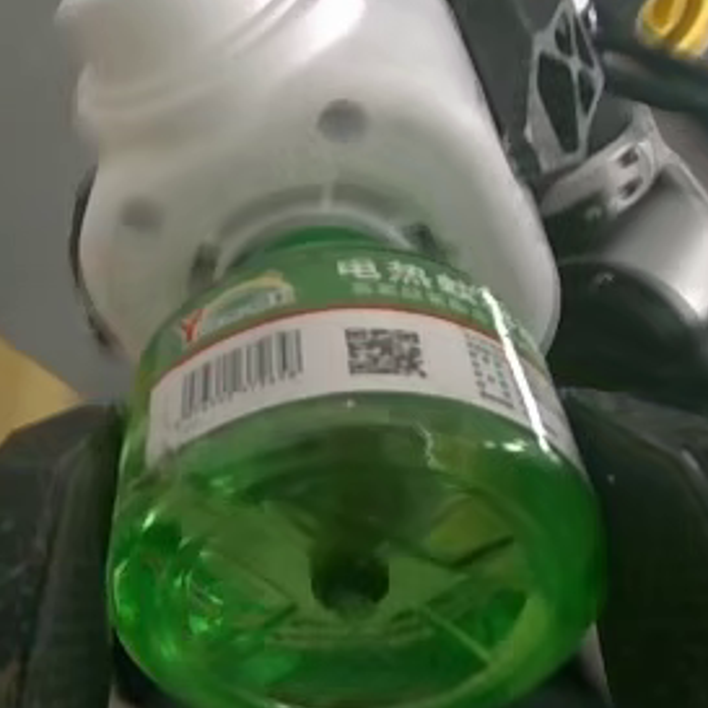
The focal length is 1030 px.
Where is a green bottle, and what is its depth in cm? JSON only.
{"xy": [359, 543], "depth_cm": 8.5}
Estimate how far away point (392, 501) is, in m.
0.082
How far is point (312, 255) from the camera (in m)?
0.095
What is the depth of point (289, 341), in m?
0.083
